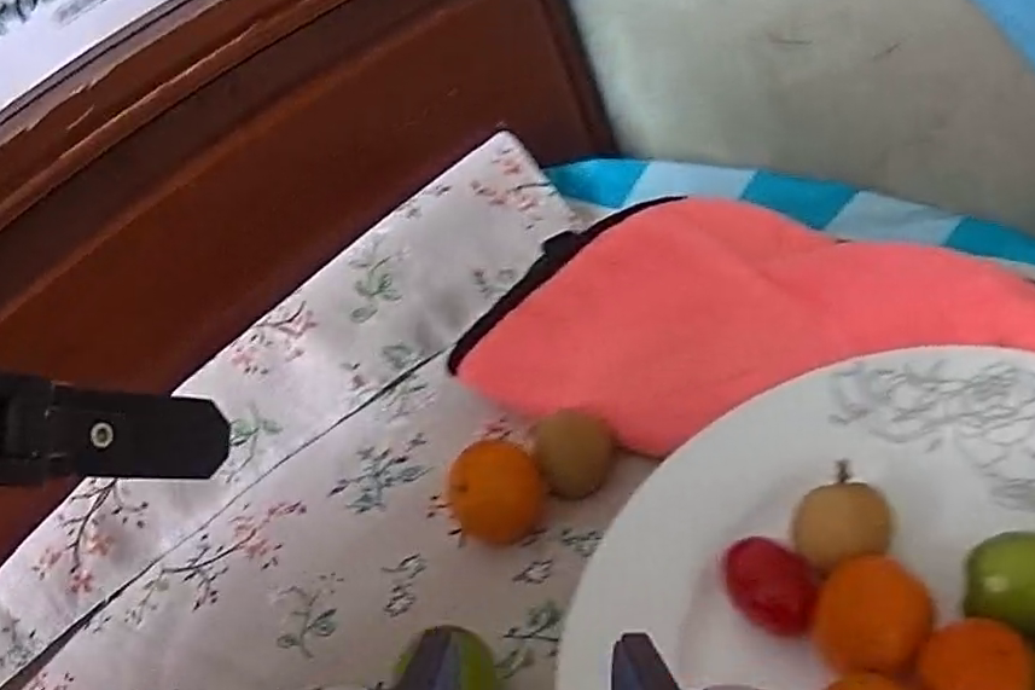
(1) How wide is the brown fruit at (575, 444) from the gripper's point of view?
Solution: 2.7 cm.
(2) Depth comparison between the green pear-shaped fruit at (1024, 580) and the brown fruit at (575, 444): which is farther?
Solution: The brown fruit.
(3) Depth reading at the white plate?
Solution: 24.6 cm.
